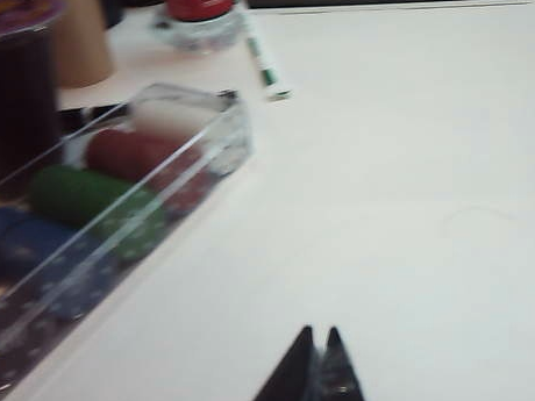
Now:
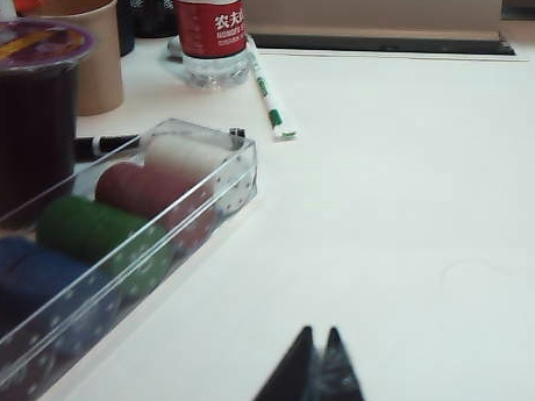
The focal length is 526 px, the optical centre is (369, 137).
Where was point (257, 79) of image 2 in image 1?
[248, 40]
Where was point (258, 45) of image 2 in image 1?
[250, 7]
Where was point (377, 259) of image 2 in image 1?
[376, 209]
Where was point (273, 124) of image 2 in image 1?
[266, 84]
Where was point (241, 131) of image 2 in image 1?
[231, 93]
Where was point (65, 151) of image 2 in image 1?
[47, 122]
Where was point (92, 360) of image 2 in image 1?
[91, 325]
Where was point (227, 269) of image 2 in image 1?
[224, 228]
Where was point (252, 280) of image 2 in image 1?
[250, 237]
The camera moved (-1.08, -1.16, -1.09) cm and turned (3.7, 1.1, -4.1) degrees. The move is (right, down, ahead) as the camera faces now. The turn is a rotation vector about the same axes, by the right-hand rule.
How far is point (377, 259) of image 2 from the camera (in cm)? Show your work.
In image 1: (376, 209)
Lens distortion: small
Corrected for the turn = (376, 209) rotated by (-3.7, -1.1, 4.1) degrees = (359, 244)
Disparity in x = 359 - 377 = -18 px
Pixels from centre = 359 - 369 = -10 px
Depth = (focal length · move right - pixels from centre · move ahead) / disparity = (526 · (-1.08) - (-10) · (-1.09)) / (-18) = (-568.08 - 10.9) / (-18) = -578.98 / (-18) = 32.2 cm
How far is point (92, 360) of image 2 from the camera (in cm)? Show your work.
In image 1: (91, 325)
Lens distortion: small
Corrected for the turn = (91, 325) rotated by (-3.7, -1.1, 4.1) degrees = (56, 345)
Disparity in x = 56 - 92 = -36 px
Pixels from centre = 56 - 369 = -313 px
Depth = (focal length · move right - pixels from centre · move ahead) / disparity = (526 · (-1.08) - (-313) · (-1.09)) / (-36) = (-568.08 - 341.17) / (-36) = -909.25 / (-36) = 25.3 cm
